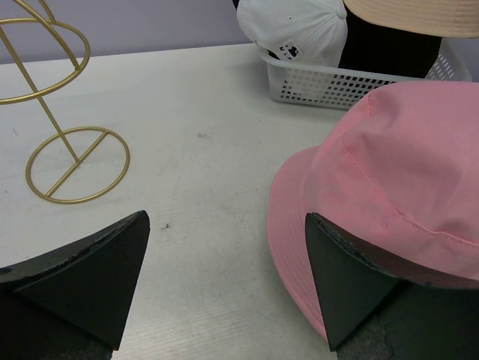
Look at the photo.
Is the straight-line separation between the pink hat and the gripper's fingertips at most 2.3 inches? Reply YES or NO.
NO

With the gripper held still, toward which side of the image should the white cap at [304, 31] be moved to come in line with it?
left

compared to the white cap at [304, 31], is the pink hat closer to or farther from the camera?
closer

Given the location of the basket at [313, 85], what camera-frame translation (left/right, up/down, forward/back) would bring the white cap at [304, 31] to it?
1 inch right, 2 inches down, 3 inches forward

